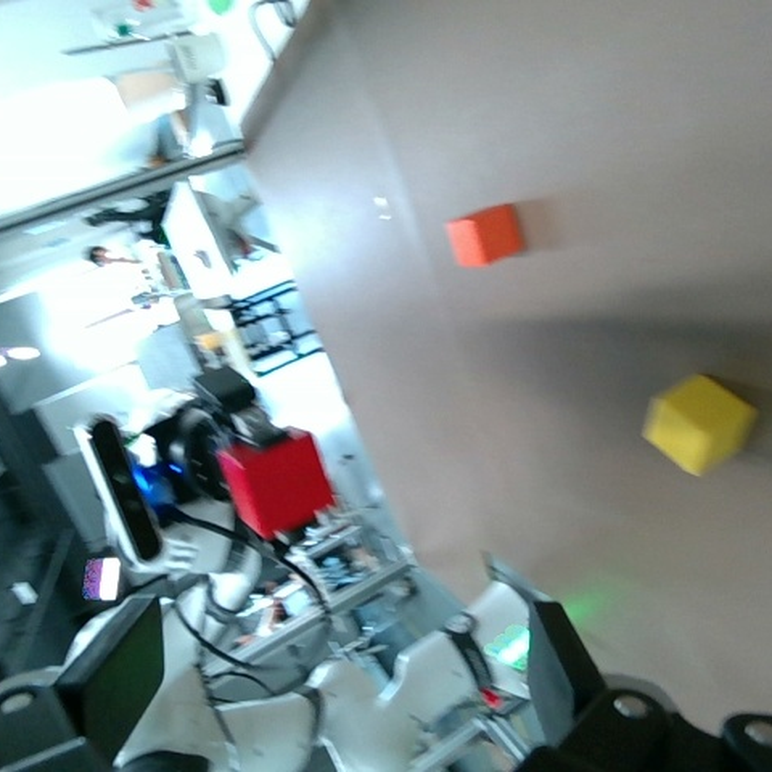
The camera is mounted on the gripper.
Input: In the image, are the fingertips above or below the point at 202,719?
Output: Above
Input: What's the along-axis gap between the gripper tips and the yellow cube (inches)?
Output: ~11.7 inches
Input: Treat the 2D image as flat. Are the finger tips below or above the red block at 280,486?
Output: Below
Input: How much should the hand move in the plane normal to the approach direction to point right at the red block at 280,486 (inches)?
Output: Left by 2.1 inches and down by 0.9 inches
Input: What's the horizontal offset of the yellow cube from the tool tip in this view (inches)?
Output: Right by 9.5 inches
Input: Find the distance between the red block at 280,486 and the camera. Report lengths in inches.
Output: ~14.6 inches
